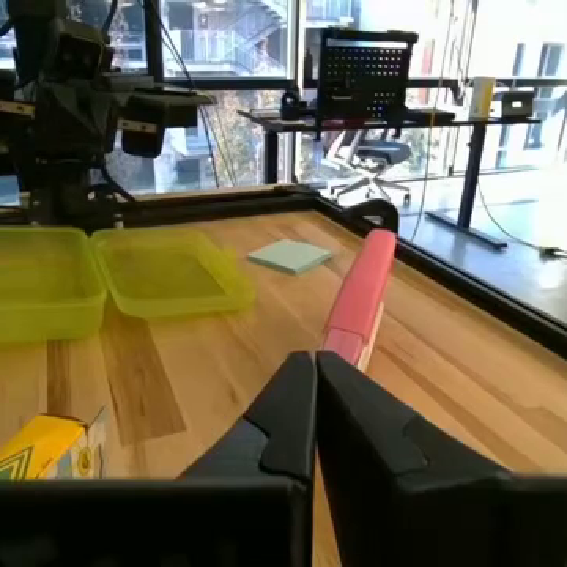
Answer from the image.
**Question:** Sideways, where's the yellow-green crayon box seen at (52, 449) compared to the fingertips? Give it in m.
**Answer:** It comes to 0.11 meters left.

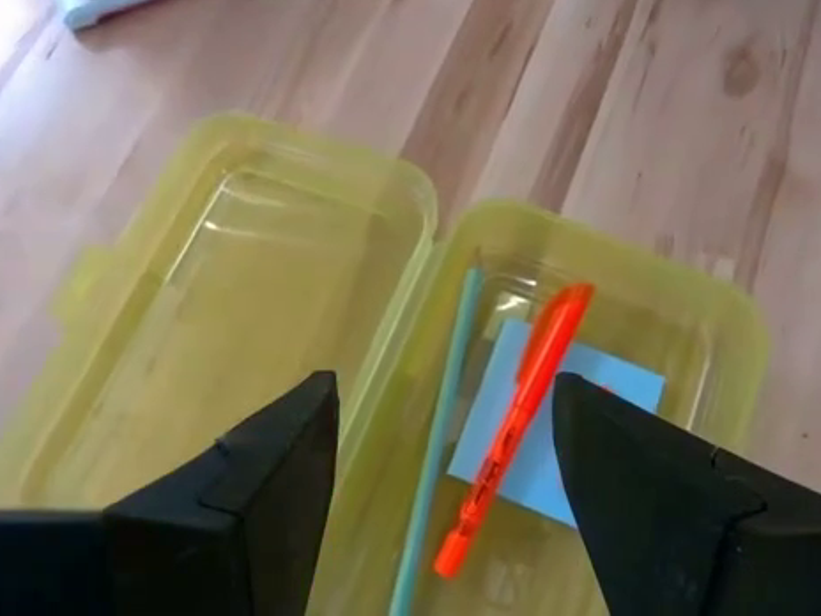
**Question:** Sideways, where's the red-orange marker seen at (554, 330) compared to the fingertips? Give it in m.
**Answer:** It comes to 0.06 meters right.

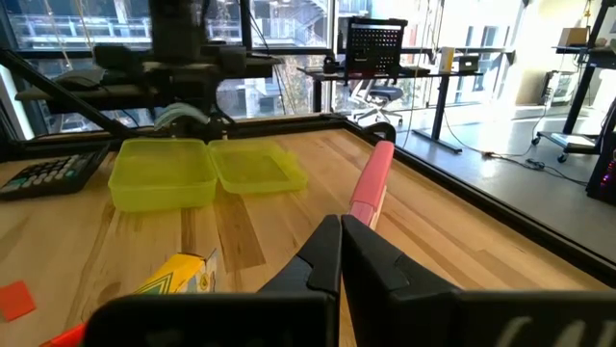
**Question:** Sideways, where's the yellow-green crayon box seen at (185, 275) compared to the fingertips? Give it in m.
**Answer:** It comes to 0.10 meters left.

